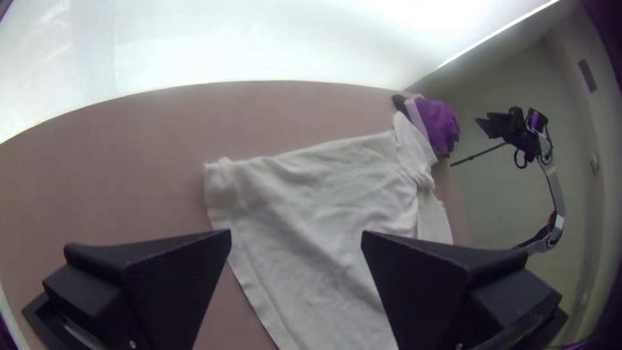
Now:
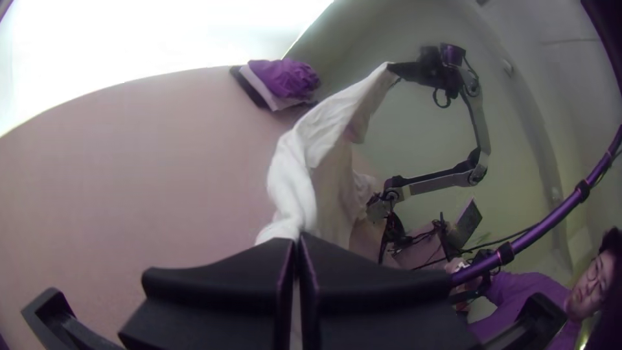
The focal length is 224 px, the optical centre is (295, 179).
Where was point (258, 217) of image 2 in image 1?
hidden
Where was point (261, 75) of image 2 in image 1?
[426, 120]
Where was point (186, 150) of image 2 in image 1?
[369, 202]
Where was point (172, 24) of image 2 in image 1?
[354, 25]
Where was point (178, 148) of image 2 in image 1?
[363, 199]
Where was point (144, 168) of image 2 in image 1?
[333, 222]
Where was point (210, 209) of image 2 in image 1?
hidden
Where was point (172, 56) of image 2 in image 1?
[336, 57]
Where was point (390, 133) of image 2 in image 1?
[479, 184]
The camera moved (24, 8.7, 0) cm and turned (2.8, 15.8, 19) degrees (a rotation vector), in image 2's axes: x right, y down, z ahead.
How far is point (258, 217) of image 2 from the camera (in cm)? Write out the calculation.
Same point in image 1: hidden, so can't triangulate
Estimated depth ≈ 41.4 cm
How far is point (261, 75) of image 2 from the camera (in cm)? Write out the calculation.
Same point in image 1: (426, 120)
Lens distortion: too large to triangulate
Estimated depth ≈ 60.4 cm
